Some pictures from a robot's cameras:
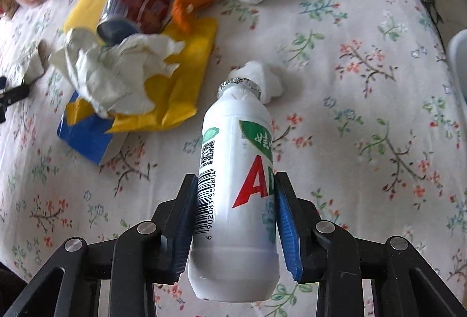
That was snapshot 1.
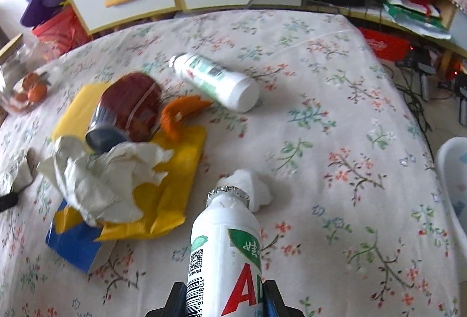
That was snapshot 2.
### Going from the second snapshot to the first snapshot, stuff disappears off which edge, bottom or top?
top

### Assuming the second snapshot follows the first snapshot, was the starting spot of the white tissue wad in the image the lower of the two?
no

